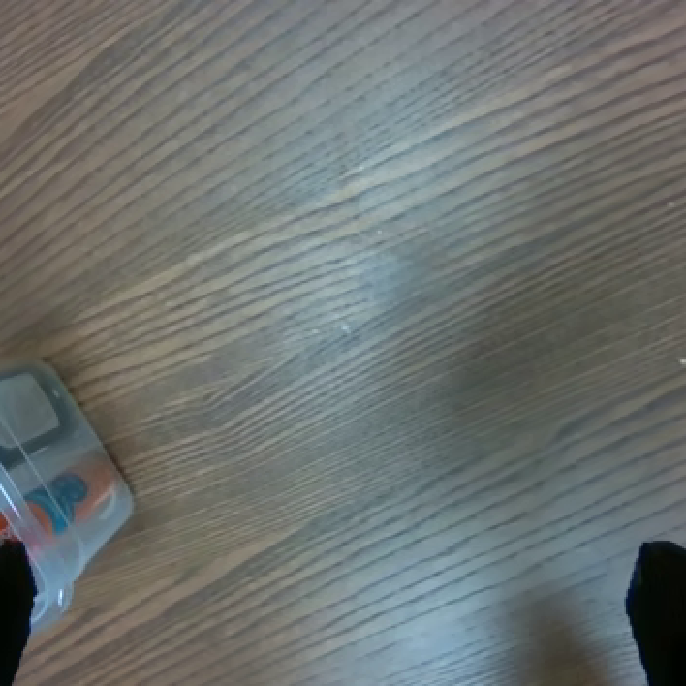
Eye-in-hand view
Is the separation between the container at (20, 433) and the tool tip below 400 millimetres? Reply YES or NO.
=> YES.
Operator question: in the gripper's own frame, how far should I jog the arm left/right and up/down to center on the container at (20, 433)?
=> 155 millimetres to the left, then 101 millimetres down.
